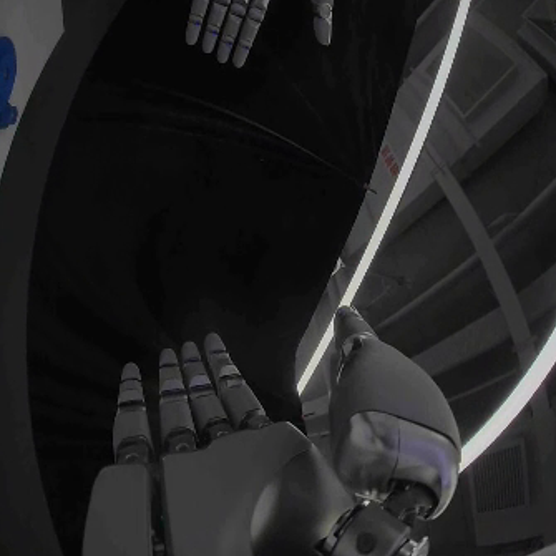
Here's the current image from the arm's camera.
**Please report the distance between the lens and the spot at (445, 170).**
1.65 m

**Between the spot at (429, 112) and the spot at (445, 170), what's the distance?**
0.52 m

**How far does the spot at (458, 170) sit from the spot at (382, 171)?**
1.22 m

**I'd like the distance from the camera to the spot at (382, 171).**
2.78 m

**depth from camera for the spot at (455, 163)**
1.64 m

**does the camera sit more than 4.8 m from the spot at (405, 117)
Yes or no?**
no

